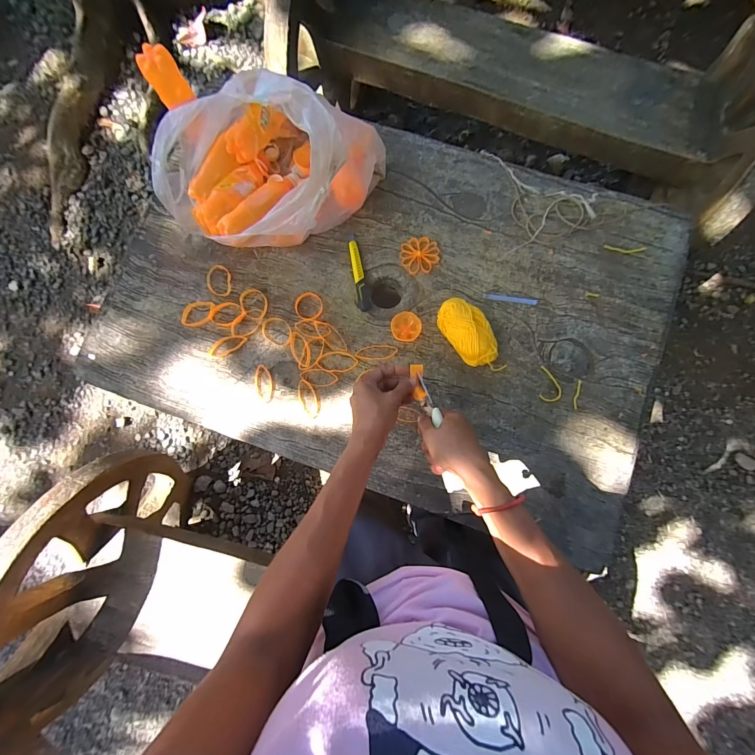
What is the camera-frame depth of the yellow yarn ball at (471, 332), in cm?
54.4
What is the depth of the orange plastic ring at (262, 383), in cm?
57.8
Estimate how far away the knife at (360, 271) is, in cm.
58.9
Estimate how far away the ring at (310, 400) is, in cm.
57.1
